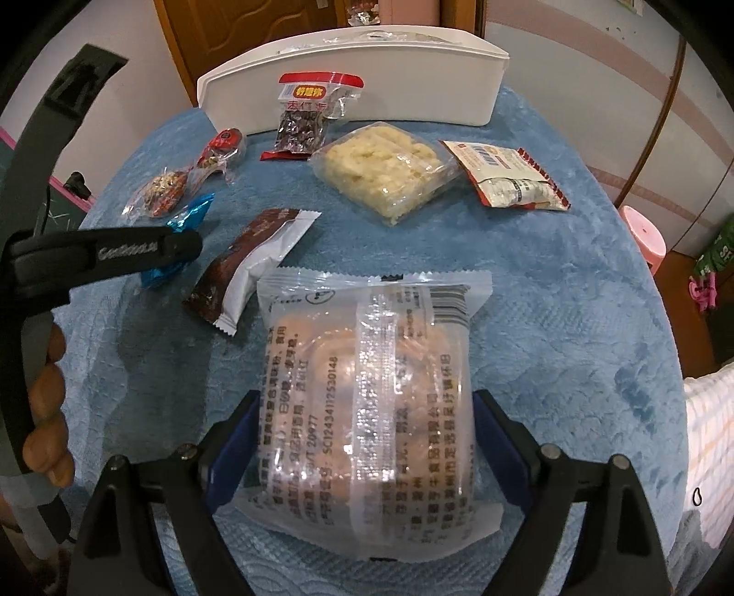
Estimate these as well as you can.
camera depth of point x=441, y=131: 20.8cm
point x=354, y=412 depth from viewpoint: 8.1cm
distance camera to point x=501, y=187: 14.0cm
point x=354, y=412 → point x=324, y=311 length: 3.8cm
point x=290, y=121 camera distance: 18.5cm
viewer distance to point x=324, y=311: 10.0cm
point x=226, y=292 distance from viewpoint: 12.9cm
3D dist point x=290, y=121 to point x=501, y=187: 17.3cm
